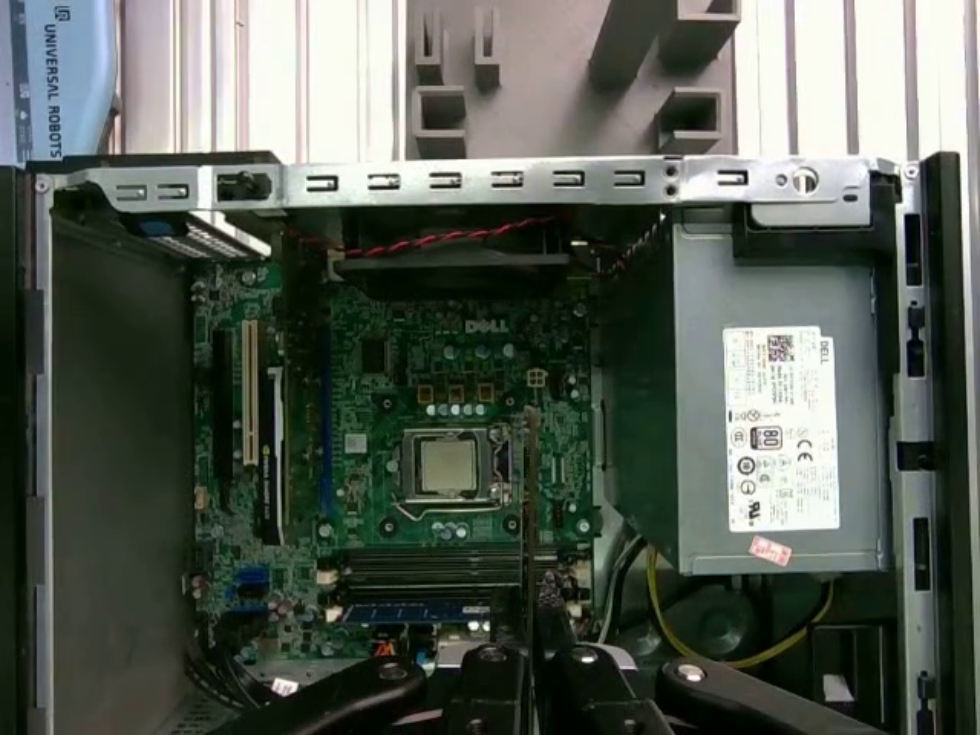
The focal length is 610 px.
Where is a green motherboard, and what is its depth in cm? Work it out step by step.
Position in the image: (359, 421)
Endpoints: (196, 463), (591, 463)
Size in pixels = 591 - 196 = 395 px
Real size ≈ 24.1 cm
Depth = focal length * real size / size in pixels = 610 * 24.1 / 395 = 37.2 cm
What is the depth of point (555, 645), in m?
0.129
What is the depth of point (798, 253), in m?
0.228
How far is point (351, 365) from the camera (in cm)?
37.1
